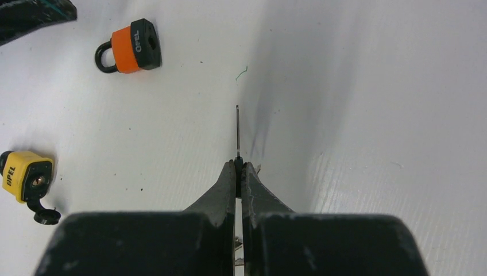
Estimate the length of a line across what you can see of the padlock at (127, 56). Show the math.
Actual size ~ 4.2 cm
Endpoints: (120, 29), (132, 72)
Size in pixels = sqrt((132 - 120)**2 + (72 - 29)**2) = 45 px
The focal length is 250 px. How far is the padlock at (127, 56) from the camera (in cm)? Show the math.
Depth = focal length * actual size / size in pixels = 250 * 4.2 / 45 = 23.3 cm
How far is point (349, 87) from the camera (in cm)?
22.0
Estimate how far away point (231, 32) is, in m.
0.24
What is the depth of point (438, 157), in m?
0.20
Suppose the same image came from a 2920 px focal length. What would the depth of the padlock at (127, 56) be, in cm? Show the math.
Depth = focal length * actual size / size in pixels = 2920 * 4.2 / 45 = 272.5 cm
